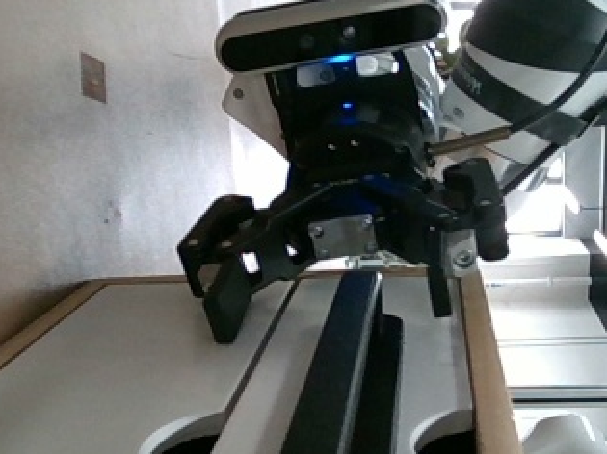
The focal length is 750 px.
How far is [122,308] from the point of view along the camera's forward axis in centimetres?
36.6

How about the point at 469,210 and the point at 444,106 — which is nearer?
the point at 469,210

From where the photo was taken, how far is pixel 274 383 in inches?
10.43

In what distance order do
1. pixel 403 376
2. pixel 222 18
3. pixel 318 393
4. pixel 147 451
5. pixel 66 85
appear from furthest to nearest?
pixel 222 18 > pixel 66 85 > pixel 403 376 > pixel 147 451 > pixel 318 393

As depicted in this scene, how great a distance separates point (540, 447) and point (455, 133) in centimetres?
54.6

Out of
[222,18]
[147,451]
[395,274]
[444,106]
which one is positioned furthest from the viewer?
[222,18]

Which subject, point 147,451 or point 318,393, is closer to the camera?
point 318,393

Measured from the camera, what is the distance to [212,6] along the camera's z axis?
2.201 feet

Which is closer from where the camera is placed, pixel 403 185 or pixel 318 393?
pixel 318 393

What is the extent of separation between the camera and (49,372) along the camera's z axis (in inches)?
11.77

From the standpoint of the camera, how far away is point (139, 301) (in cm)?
37.3

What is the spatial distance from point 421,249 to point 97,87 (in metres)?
0.22

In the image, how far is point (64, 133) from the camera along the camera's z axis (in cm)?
39.2

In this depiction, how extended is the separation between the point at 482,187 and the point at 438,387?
10.7 centimetres

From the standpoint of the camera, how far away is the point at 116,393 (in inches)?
10.82

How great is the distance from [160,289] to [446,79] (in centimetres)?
23.1

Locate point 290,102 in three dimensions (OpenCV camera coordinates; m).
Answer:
(-0.005, -0.053, 0.326)

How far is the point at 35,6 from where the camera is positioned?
1.218ft

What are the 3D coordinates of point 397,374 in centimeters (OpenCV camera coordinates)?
(3.2, 4.9, 24.6)

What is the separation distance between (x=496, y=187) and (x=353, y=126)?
0.07m

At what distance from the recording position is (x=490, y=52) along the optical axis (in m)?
0.46

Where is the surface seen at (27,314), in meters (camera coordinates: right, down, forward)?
(-0.125, 0.041, 0.351)

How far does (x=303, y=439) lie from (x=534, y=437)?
0.81 metres
